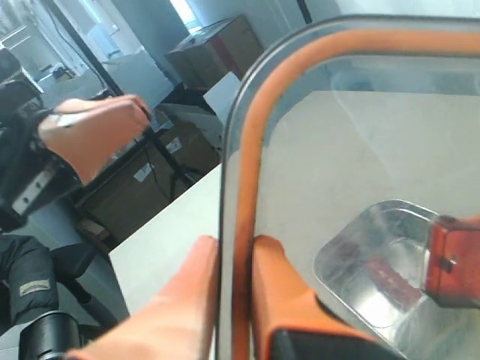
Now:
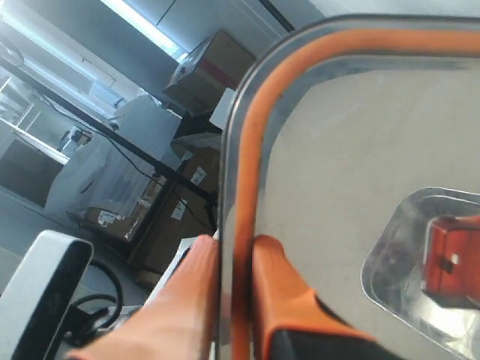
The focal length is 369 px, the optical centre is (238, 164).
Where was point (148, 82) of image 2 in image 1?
[151, 42]
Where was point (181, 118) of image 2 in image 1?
[173, 87]
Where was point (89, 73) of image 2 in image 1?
[95, 14]
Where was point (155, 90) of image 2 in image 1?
[156, 52]
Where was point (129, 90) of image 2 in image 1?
[129, 44]
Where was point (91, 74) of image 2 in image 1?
[96, 16]
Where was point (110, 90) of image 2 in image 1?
[110, 38]
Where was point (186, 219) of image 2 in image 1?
[147, 183]
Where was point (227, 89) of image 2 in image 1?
[229, 73]
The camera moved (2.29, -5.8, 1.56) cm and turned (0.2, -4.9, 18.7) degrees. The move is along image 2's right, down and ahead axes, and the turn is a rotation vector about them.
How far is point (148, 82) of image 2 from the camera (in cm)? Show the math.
In image 1: (151, 42)
Lens distortion: small
With the camera's turn undone = (151, 42) rotated by (-0.2, 4.9, -18.7) degrees = (150, 74)
Disparity in y = 74 - 82 = -8 px, too small to triangulate
Estimated depth ≈ 299.0 cm
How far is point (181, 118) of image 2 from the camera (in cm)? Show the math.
In image 1: (173, 87)
Lens distortion: small
With the camera's turn undone = (173, 87) rotated by (-0.2, 4.9, -18.7) degrees = (184, 109)
Disparity in y = 109 - 118 = -9 px, too small to triangulate
Estimated depth ≈ 209.5 cm
